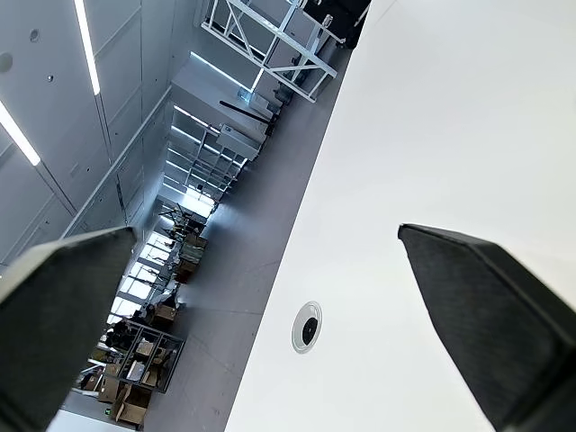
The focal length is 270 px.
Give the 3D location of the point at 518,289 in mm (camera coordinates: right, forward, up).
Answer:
(43, 50, -11)

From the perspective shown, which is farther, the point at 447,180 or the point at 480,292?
the point at 447,180

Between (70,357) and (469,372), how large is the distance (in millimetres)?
92

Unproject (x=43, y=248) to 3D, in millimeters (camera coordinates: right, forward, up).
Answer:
(-56, 63, -5)

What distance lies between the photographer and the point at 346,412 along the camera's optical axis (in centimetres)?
23.5

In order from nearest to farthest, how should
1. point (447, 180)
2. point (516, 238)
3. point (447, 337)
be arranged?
point (447, 337), point (516, 238), point (447, 180)

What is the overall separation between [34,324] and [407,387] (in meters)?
0.22

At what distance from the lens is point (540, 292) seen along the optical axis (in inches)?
1.95

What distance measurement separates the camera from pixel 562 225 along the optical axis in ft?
0.52

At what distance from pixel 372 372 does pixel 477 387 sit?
19.5cm

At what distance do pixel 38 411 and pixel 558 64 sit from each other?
0.36 meters

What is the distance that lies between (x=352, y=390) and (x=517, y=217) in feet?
0.62

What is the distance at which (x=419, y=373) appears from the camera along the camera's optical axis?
194 mm

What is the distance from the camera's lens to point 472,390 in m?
0.06

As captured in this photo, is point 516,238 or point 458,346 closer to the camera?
point 458,346

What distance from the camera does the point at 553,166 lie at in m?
0.18

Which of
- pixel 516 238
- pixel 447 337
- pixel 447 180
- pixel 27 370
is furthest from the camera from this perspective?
pixel 447 180

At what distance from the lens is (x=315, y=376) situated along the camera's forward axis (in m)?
0.30

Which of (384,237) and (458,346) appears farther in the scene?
(384,237)

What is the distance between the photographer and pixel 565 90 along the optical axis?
198 millimetres

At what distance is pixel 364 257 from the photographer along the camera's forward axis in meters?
0.32

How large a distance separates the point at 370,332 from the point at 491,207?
0.479 ft

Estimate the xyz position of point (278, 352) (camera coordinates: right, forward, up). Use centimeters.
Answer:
(-1.2, 40.6, -18.5)
